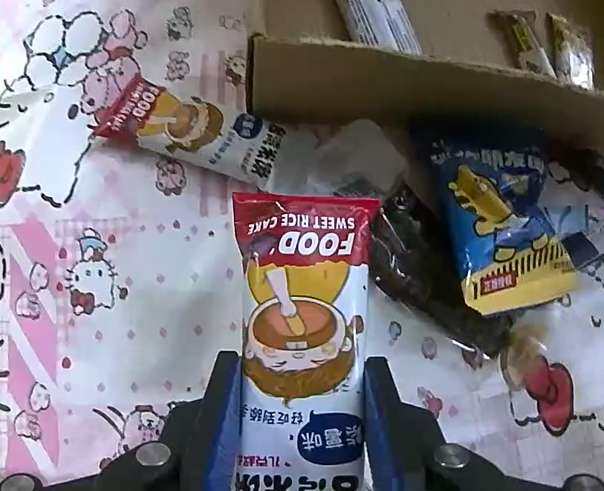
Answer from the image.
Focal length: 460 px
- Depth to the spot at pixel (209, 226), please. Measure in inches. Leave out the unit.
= 8.1
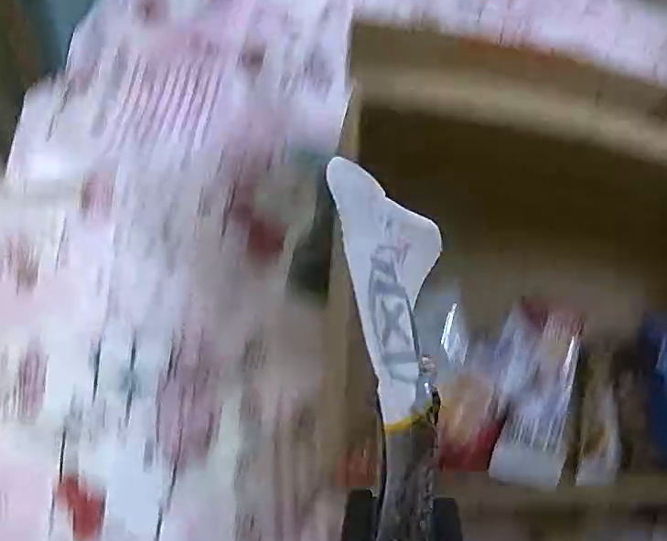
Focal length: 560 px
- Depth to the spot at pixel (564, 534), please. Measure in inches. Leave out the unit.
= 11.0
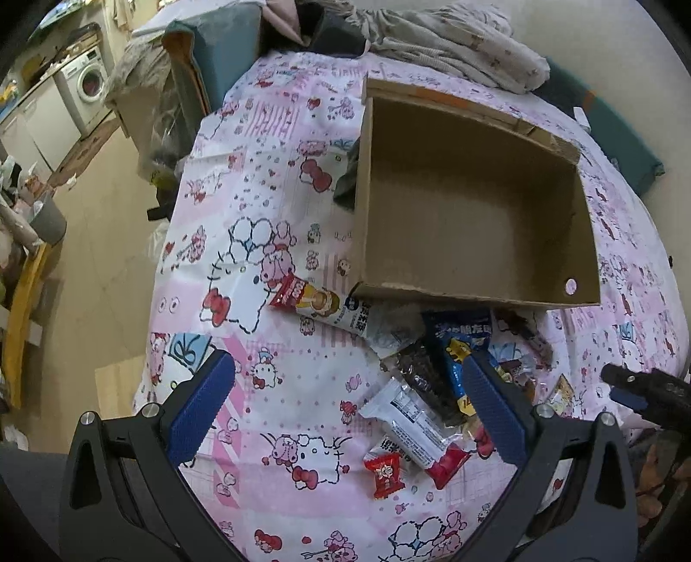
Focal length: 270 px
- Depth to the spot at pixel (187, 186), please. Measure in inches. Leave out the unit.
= 13.3
